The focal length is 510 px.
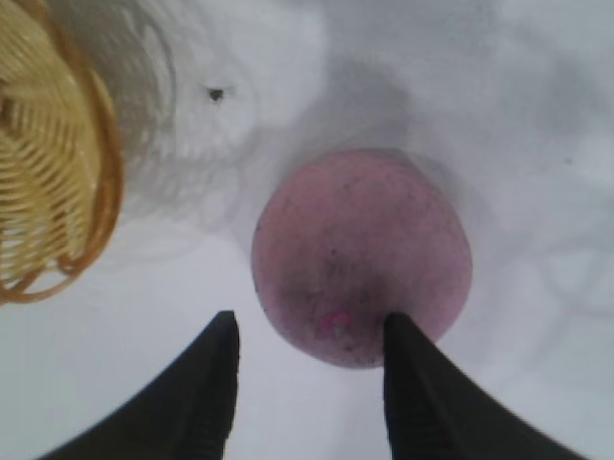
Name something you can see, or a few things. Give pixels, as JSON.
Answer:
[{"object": "peach", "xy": [363, 258]}]

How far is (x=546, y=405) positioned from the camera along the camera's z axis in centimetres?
21.2

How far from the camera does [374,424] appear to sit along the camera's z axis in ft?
0.757

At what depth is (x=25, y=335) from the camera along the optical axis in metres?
0.238

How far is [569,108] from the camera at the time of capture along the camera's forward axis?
6.15 inches

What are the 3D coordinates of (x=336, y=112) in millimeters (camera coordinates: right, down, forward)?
(9, -38, 167)

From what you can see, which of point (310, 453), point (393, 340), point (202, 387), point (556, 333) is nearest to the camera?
point (202, 387)

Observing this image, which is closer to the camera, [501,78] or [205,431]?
[205,431]

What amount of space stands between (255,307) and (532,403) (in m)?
0.119

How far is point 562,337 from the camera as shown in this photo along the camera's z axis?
195 millimetres

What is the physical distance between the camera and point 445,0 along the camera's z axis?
0.482ft

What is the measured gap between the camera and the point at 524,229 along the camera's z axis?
6.96 inches

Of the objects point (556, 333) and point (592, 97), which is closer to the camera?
point (592, 97)

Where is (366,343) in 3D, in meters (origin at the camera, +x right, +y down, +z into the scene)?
(0.015, 0.029, 0.130)

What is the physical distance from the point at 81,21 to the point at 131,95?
2.6cm

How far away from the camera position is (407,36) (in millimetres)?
153

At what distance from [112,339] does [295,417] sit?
8.9cm
